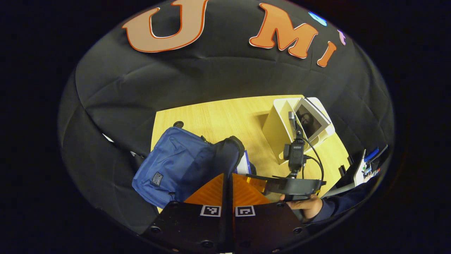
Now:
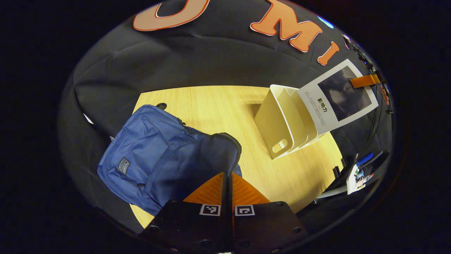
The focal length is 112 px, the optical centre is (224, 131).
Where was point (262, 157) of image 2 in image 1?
[270, 164]
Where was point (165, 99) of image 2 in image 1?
[181, 117]
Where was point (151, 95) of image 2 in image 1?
[167, 113]
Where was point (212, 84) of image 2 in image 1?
[222, 99]
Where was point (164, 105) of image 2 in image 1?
[181, 123]
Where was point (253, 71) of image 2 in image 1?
[258, 83]
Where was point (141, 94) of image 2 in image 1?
[157, 112]
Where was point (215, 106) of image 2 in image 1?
[226, 120]
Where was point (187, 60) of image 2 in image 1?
[195, 80]
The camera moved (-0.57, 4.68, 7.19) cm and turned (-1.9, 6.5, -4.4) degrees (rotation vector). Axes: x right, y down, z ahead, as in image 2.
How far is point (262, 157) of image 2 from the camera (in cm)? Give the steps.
Match in image 1: (270, 164)
Lens distortion: too large to triangulate
Depth ≈ 39.4 cm
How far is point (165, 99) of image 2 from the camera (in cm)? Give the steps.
Match in image 1: (181, 117)
Lens distortion: too large to triangulate
Depth ≈ 48.1 cm
